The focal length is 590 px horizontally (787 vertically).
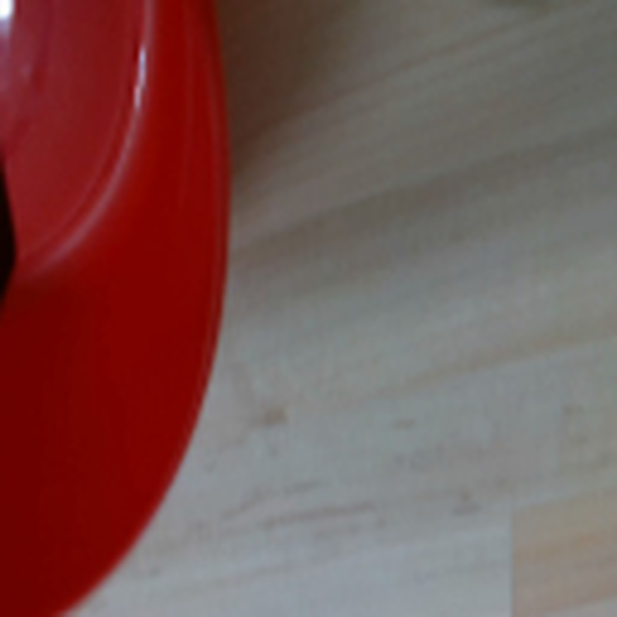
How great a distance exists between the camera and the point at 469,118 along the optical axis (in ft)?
0.34

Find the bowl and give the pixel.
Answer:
(108, 291)

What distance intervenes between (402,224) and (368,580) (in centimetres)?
7.1

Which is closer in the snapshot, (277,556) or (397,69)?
(397,69)

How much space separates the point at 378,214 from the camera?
10.8 cm

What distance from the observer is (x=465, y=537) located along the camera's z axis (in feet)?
0.46

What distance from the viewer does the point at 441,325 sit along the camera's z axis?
117 mm

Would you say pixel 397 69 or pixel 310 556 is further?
pixel 310 556

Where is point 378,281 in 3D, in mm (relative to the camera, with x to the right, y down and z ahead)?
(13, -4, 113)

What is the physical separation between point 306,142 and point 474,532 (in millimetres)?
80

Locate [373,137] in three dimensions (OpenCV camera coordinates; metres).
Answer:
(0.011, -0.022, 0.104)

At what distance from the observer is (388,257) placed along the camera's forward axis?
4.39 inches

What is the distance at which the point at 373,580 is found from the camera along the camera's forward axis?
0.476 ft

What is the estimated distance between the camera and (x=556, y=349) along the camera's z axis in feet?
0.39

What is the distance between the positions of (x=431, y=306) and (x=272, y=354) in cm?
3.2

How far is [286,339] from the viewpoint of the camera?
0.12 meters
